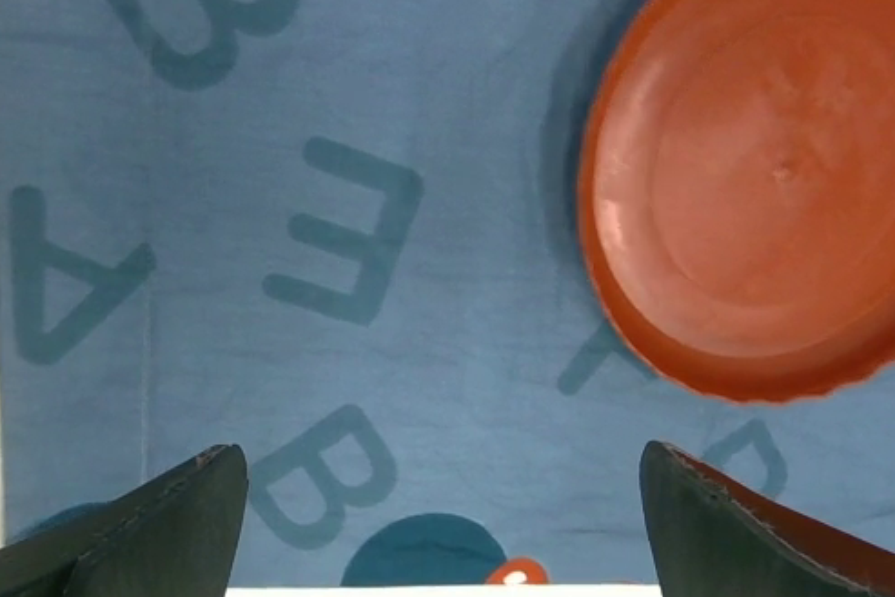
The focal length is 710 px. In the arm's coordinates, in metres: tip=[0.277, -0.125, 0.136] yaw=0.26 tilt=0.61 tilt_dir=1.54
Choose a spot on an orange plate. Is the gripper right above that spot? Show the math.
Orange plate: pixel (796, 158)
Where the gripper would land: (382, 329)
Gap right in the picture ≈ 0.155 m
Gap up in the picture ≈ 0.059 m
Picture right, in the arm's axes = (cos(yaw), sin(yaw)) = (cos(0.26), sin(0.26)) = (0.966, 0.257)
Picture up, in the arm's axes = (-sin(yaw), cos(yaw)) = (-0.257, 0.966)
Move = gap right × picture right + gap up × picture up = 0.155 × (0.966, 0.257) + 0.059 × (-0.257, 0.966) = (0.135, 0.097) m
Target = tip + move = (0.277, -0.125) + (0.135, 0.097) = (0.412, -0.028) m
Distance to move = √(0.135² + 0.097²) = 0.166 m
Lined up (within 0.02 m)? 0.166 ≥ 0.02, so no
